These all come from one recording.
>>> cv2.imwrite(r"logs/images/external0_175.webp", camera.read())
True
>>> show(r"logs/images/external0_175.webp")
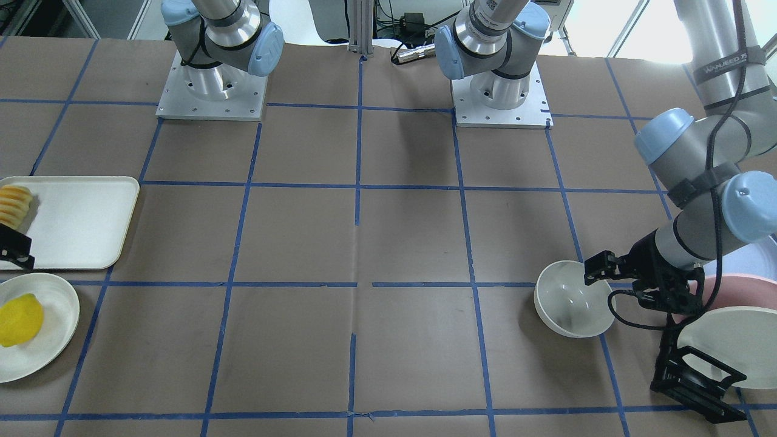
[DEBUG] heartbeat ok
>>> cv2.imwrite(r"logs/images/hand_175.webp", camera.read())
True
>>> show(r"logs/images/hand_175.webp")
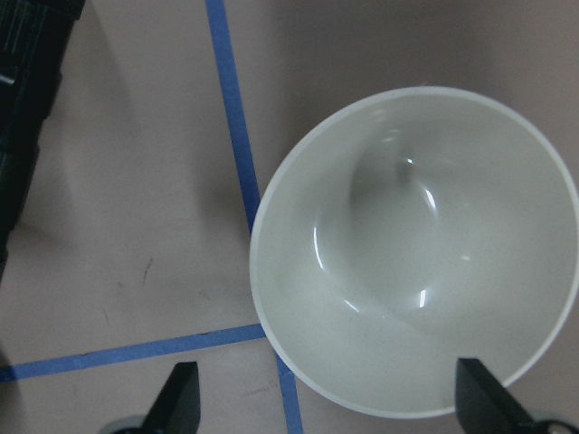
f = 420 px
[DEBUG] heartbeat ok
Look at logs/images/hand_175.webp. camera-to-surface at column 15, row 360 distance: 25 centimeters
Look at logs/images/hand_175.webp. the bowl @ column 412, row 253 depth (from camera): 26 centimeters
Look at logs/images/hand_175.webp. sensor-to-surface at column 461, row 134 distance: 20 centimeters
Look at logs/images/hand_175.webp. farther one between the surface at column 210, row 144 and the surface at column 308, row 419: The surface at column 308, row 419
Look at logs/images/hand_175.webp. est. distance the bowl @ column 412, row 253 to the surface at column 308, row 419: 13 centimeters
